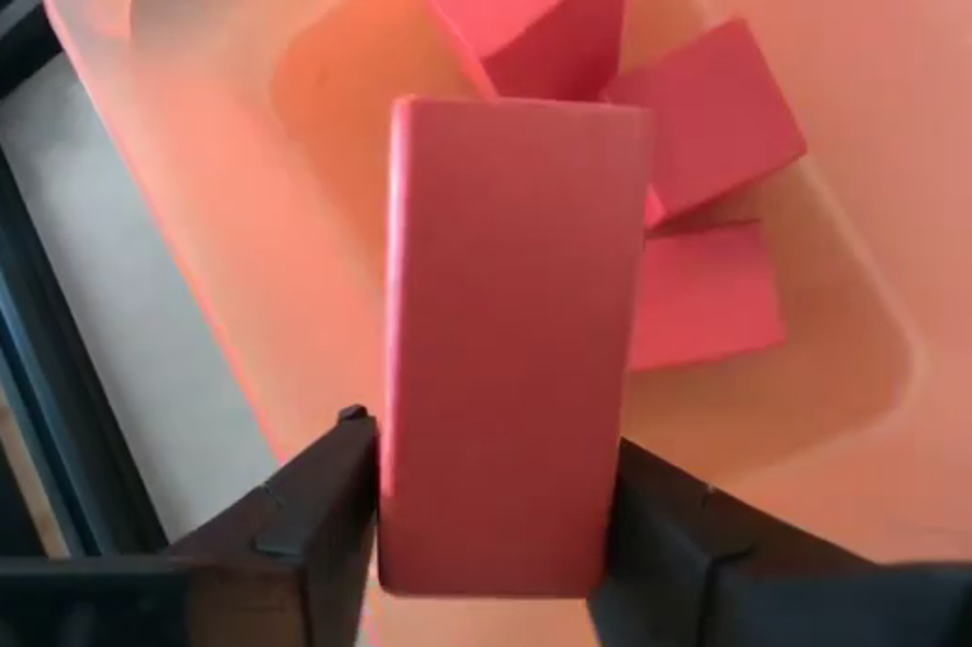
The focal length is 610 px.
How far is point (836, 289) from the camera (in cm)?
14.2
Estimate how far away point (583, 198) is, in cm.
7.2
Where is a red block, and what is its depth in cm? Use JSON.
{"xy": [521, 172], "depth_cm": 7.1}
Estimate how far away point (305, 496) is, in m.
0.07
